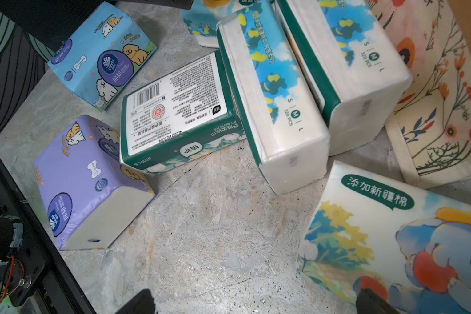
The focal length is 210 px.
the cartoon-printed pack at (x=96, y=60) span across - 13 centimeters
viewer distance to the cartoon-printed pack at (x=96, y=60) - 29 centimeters
